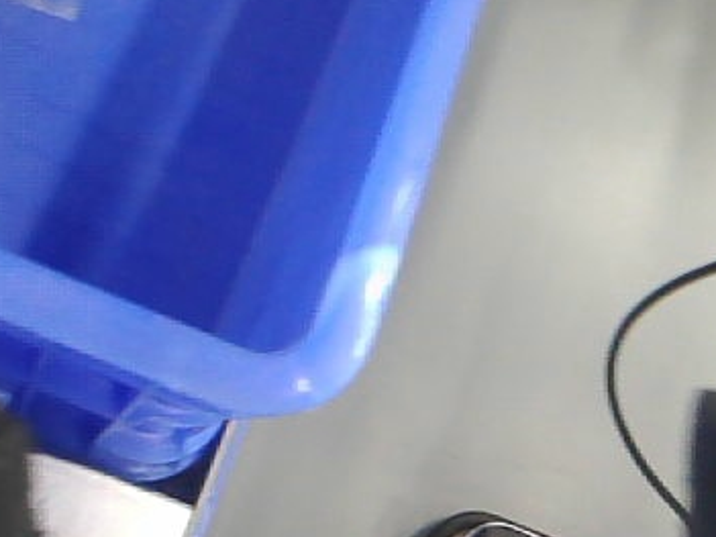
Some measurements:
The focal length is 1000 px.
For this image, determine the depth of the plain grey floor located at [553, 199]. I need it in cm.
131.6 centimetres
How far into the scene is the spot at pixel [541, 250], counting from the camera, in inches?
50.6 inches
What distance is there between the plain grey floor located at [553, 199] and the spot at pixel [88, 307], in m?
1.142 metres
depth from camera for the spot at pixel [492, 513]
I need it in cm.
114.1 centimetres
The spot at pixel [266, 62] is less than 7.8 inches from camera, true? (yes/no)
no
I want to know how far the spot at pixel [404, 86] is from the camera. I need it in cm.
27.4 centimetres
